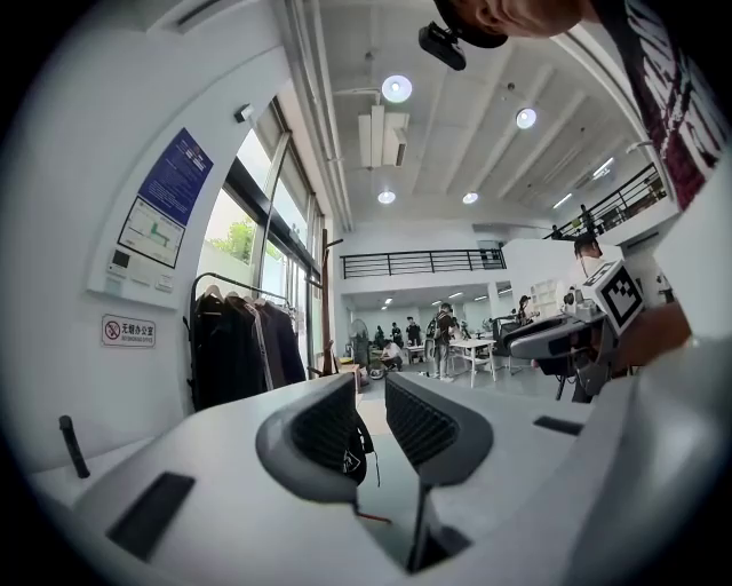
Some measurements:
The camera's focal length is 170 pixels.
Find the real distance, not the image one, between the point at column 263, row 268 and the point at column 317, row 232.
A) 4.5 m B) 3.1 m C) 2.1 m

B

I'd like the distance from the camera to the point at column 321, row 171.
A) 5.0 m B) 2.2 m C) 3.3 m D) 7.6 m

C

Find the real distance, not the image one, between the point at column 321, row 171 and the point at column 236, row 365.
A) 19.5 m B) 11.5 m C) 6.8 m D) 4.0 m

D

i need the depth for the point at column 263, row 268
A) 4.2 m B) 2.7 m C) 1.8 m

C

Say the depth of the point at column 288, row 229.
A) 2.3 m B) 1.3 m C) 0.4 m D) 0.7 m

A

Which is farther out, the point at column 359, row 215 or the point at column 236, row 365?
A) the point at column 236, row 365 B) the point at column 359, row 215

B

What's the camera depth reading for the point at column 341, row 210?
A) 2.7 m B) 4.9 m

B

